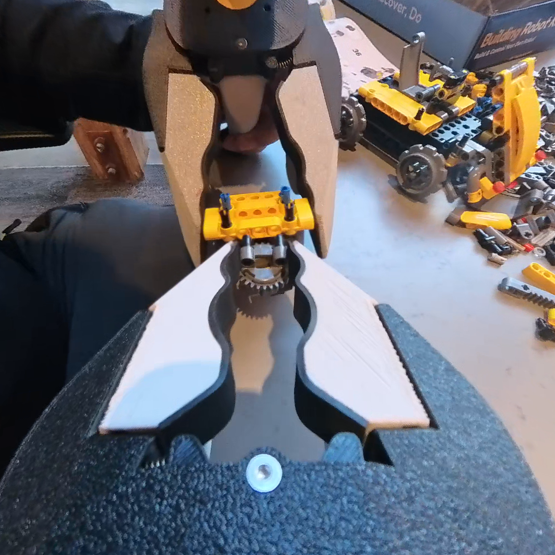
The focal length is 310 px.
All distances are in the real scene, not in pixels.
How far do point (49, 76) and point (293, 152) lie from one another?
231 mm

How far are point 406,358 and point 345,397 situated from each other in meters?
0.022

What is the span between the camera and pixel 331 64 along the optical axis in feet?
0.542

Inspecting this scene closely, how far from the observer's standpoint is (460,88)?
0.252m

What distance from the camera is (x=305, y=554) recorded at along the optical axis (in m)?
0.043

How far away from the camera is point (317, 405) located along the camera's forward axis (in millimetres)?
71

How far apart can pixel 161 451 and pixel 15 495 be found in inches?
0.93

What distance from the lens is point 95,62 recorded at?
0.776 feet

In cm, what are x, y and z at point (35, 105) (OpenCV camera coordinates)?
(-22.2, -15.7, 27.2)

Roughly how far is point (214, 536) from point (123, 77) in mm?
302

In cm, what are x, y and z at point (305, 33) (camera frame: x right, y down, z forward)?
(1.4, -13.0, 16.3)

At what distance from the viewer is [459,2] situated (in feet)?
1.179

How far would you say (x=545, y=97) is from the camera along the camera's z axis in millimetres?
360

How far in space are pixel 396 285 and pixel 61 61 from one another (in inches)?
12.25

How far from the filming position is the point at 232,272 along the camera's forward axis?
0.399ft

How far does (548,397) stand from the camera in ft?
0.585

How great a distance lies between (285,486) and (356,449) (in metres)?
0.016

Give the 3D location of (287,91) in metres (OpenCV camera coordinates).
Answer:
(0.005, -0.098, 0.163)
